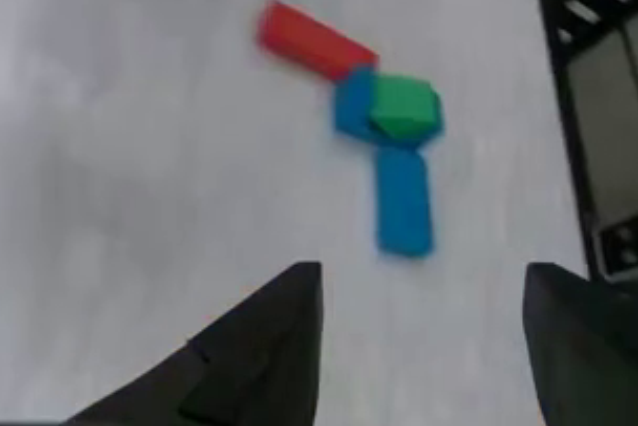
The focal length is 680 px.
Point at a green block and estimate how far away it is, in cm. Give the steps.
Location: (408, 110)
Edge pixels: (372, 106), (439, 112)
Span in pixels = √((439 - 372)² + (112 - 106)²) = 67 px
Actual span ≈ 3.9 cm
Distance from the camera = focal length × actual span / span in pixels = 680 × 3.9 / 67 = 39.6 cm
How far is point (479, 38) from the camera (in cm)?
53.2
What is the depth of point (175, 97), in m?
0.342
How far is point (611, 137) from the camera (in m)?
2.216
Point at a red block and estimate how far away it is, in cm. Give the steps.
Location: (296, 36)
Edge pixels: (260, 19), (356, 66)
Span in pixels = √((356 - 260)² + (66 - 19)²) = 107 px
Actual span ≈ 6.2 cm
Distance from the camera = focal length × actual span / span in pixels = 680 × 6.2 / 107 = 39.4 cm
